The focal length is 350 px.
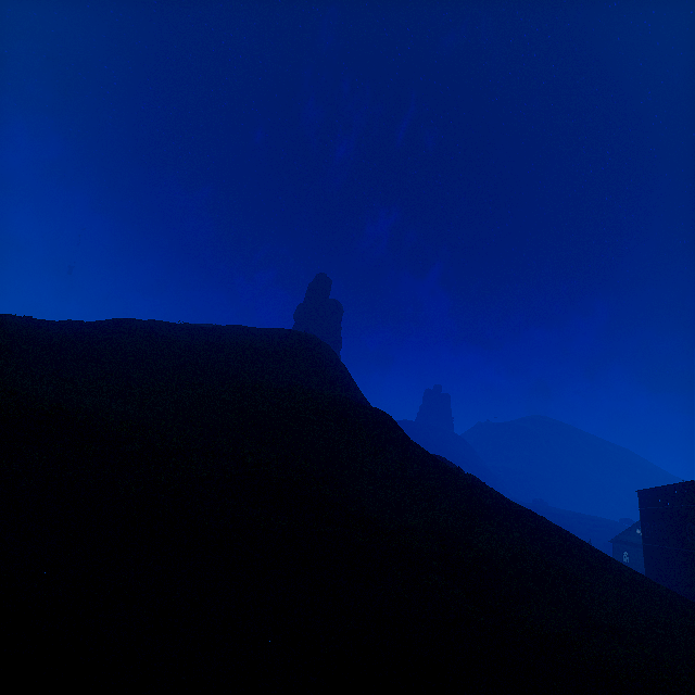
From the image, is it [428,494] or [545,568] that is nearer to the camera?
[545,568]

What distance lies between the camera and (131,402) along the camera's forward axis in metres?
20.3

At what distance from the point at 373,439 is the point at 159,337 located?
24.7 metres

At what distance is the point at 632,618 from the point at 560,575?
3.30 metres

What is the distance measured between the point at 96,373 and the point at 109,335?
1058 centimetres

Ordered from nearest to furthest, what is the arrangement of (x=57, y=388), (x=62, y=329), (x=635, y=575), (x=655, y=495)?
(x=57, y=388) → (x=635, y=575) → (x=62, y=329) → (x=655, y=495)

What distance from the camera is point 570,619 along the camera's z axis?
51.8ft

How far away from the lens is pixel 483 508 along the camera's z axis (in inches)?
995

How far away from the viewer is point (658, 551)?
3891 centimetres

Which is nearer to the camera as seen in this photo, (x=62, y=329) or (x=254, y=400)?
(x=254, y=400)

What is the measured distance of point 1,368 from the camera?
1944cm

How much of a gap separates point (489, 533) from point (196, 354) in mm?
27828

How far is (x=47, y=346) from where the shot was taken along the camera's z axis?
24422 mm

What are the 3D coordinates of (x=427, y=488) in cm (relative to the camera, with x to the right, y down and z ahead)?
(581, 1024, 2530)

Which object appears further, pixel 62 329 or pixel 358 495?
pixel 62 329

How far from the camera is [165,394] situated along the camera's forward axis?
2323 cm

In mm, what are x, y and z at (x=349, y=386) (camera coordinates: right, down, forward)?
(199, 4701, 42375)

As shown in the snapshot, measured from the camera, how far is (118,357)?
2689 centimetres

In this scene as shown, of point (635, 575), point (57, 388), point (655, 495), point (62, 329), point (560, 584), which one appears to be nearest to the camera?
point (560, 584)

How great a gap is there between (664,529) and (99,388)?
55.5m

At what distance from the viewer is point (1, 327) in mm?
24109

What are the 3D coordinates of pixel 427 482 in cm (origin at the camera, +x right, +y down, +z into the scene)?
(595, 1008, 2591)

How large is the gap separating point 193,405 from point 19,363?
10720 mm
